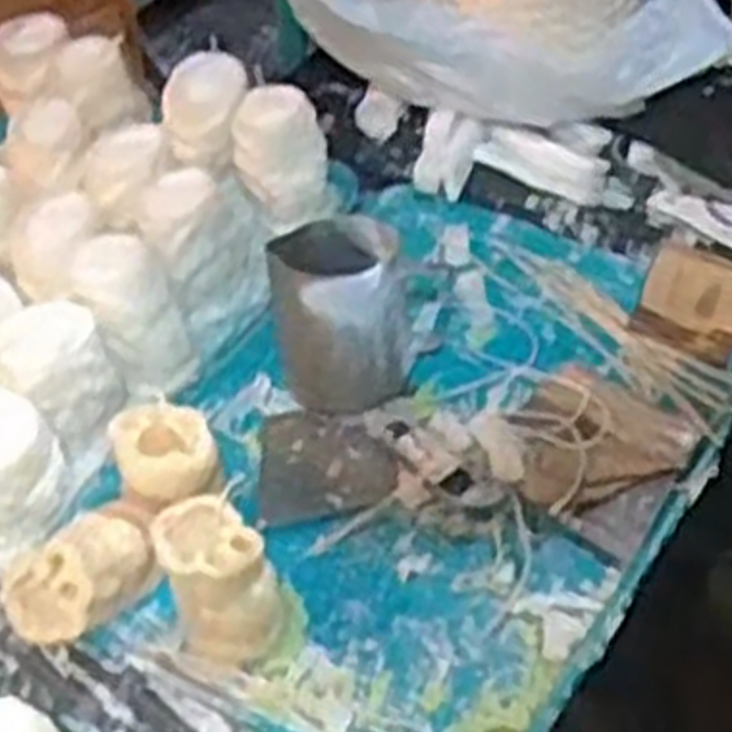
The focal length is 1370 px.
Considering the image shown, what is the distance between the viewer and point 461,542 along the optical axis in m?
0.862

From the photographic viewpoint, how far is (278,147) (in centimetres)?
104.4

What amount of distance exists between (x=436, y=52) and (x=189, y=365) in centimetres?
28.1

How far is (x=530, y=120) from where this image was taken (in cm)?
101.4

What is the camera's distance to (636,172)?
1001mm

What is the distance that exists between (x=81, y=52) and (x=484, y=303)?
381 millimetres

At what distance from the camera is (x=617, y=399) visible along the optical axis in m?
0.916

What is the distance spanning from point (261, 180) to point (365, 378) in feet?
0.691

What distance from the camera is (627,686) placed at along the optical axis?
134.6cm

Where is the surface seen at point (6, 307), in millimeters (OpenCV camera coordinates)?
(-234, -39, 930)

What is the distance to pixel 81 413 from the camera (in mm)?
914

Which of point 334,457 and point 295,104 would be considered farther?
point 295,104

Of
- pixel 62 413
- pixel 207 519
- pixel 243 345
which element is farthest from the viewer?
pixel 243 345

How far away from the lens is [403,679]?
0.812m

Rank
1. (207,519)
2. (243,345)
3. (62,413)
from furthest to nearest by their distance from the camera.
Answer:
(243,345)
(62,413)
(207,519)

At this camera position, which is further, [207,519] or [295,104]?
[295,104]

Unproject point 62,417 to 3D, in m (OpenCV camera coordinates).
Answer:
(-0.192, 0.032, 0.903)

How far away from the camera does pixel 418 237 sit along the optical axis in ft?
3.481

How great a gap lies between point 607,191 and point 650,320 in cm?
10.8

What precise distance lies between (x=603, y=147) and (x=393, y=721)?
47.3 centimetres

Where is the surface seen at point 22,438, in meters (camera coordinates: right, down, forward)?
(-0.208, 0.044, 0.868)

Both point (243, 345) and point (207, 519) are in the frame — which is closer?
point (207, 519)

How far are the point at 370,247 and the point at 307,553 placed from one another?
0.215 meters
